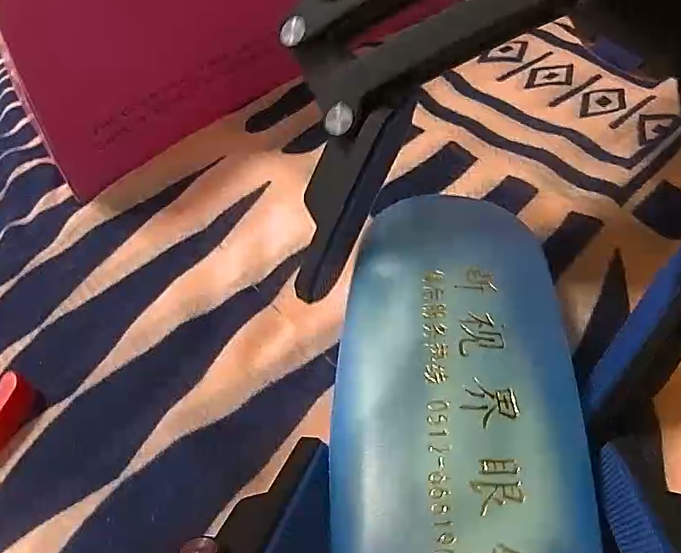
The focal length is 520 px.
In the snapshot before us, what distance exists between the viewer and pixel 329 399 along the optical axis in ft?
0.472

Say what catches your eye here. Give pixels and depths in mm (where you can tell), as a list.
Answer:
- blue glasses case [467,480]
- magenta box [187,13]: 198 mm

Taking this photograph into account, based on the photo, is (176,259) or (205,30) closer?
(176,259)

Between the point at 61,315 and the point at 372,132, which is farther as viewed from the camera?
the point at 61,315

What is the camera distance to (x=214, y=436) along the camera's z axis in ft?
0.465

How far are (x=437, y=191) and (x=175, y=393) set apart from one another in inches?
4.55

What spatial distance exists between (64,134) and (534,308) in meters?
0.192

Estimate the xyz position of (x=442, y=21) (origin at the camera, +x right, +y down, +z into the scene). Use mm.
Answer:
(18, -53, 97)

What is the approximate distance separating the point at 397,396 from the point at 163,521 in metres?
0.079

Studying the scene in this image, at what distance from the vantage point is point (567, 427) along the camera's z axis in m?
0.101

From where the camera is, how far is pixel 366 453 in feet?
0.323

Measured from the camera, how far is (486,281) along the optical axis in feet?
0.414

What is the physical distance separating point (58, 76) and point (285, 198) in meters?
0.109

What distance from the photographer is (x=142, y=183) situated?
219 millimetres

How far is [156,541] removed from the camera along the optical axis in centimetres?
12.4

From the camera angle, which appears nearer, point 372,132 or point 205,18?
point 372,132

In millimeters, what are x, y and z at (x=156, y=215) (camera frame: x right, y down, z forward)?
(-76, -25, 205)

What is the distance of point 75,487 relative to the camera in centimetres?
13.8
